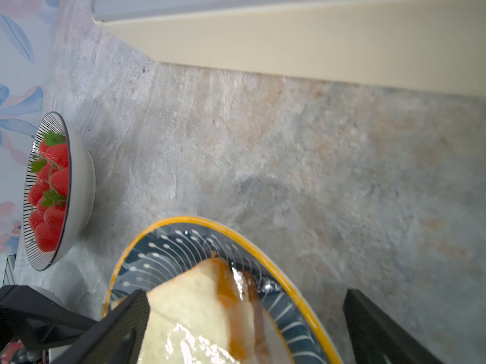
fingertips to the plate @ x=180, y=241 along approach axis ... 4.7 cm
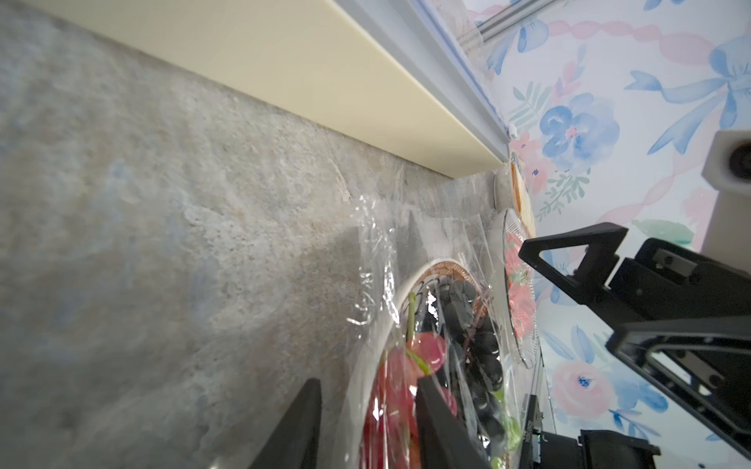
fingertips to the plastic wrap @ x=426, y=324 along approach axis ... 3.8 cm
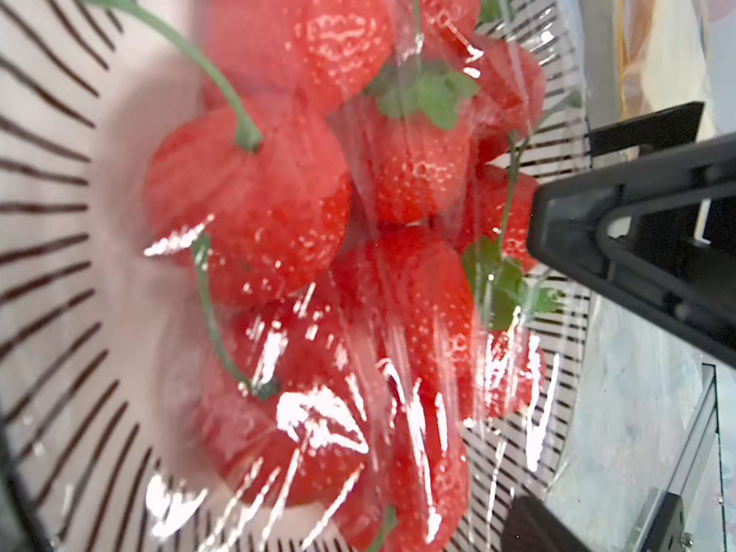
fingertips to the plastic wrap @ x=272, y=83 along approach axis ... 4.1 cm
